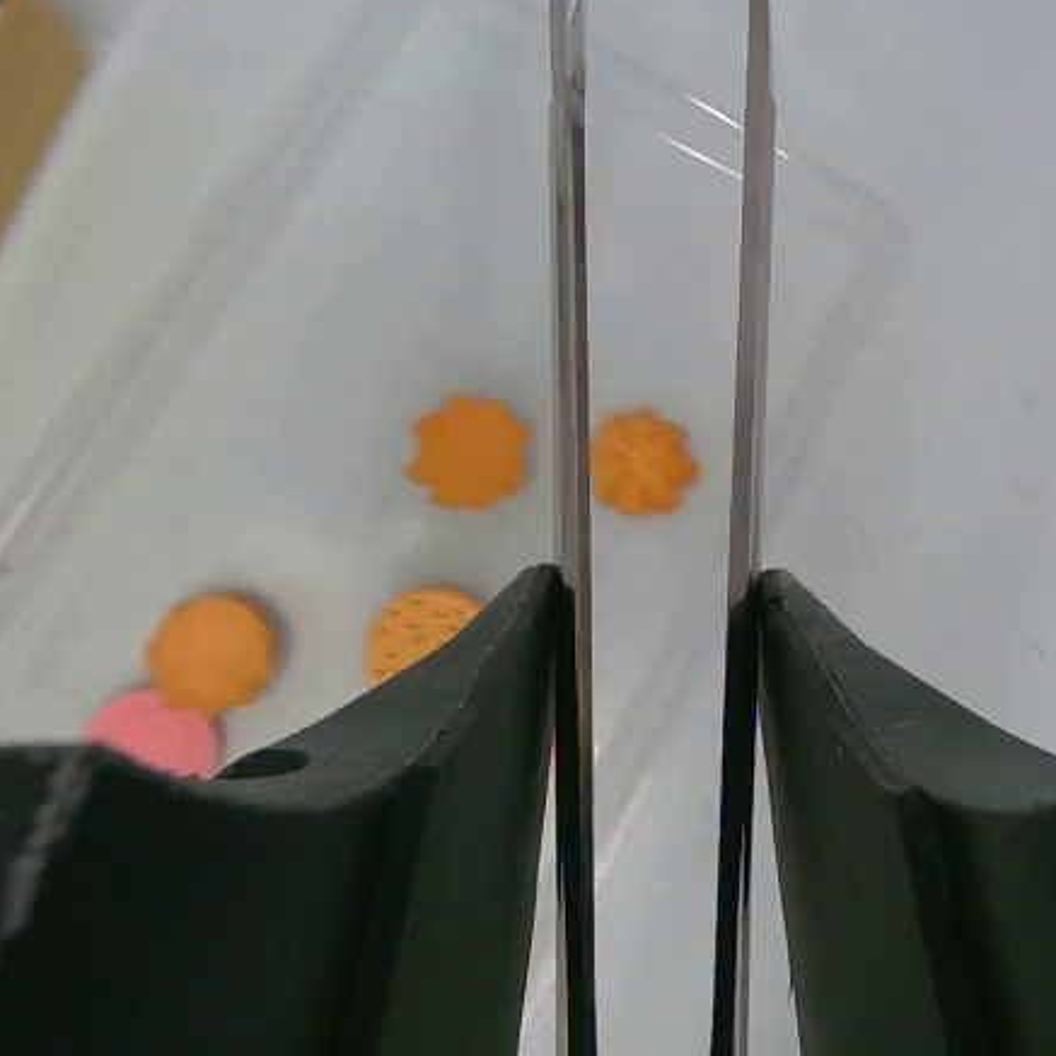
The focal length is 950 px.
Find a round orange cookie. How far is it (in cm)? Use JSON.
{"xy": [213, 651], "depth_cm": 32.2}
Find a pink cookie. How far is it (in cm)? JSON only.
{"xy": [172, 740], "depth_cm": 32.2}
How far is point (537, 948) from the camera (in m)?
0.334
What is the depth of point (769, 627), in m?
0.127
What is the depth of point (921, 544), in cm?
37.4
